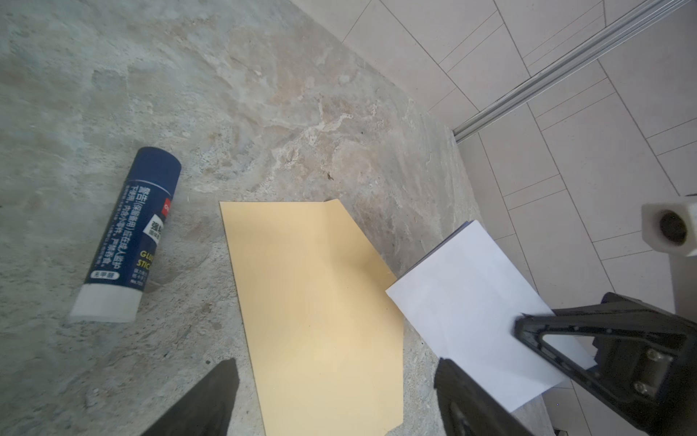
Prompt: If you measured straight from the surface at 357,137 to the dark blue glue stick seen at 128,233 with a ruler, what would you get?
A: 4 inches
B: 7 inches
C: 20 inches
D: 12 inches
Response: D

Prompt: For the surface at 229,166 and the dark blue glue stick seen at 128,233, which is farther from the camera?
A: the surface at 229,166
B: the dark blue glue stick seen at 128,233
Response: A

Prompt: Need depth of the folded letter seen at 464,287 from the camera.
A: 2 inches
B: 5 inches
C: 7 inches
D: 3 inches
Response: C

